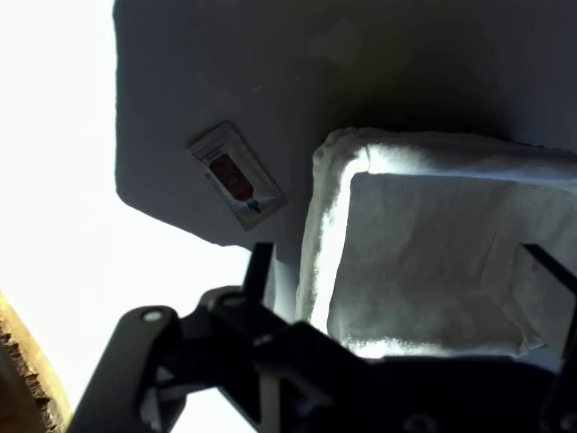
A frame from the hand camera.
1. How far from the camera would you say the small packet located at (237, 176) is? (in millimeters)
316
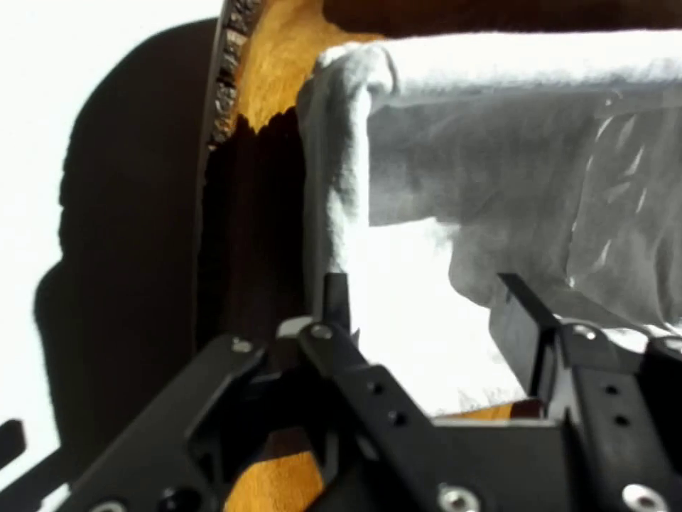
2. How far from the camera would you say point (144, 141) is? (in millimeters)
240
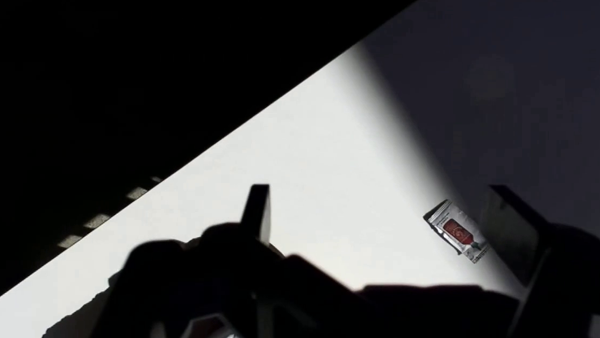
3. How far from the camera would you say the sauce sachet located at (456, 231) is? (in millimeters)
455
